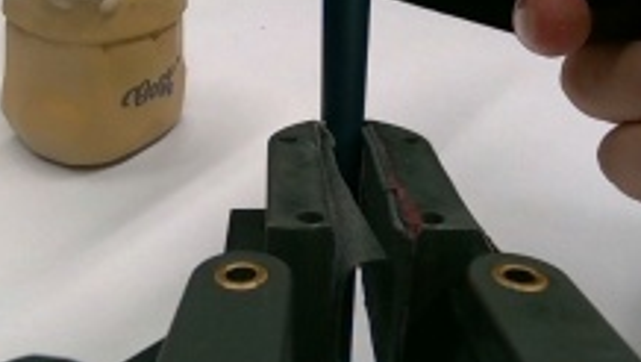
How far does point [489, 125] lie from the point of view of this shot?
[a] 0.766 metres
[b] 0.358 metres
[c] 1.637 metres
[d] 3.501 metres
b

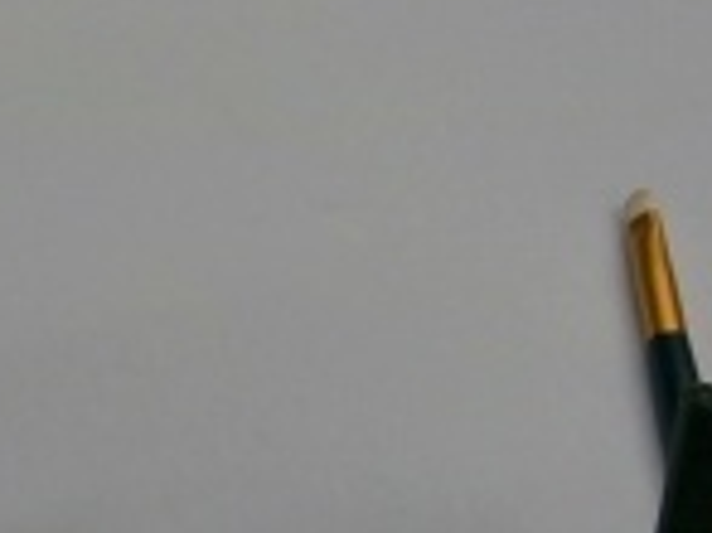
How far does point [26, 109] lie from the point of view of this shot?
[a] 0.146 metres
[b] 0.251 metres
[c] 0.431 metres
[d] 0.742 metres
b

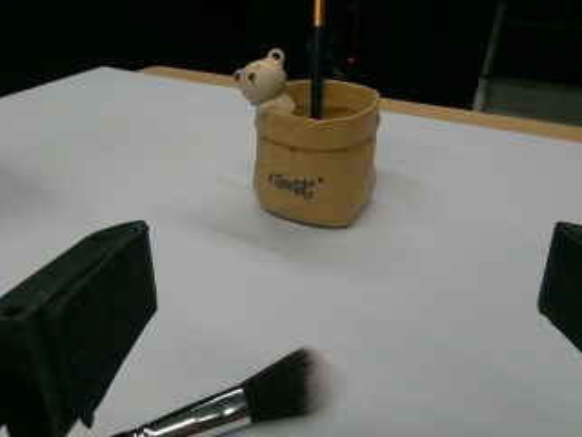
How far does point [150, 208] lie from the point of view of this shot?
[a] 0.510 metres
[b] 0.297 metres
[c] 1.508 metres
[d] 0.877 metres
b

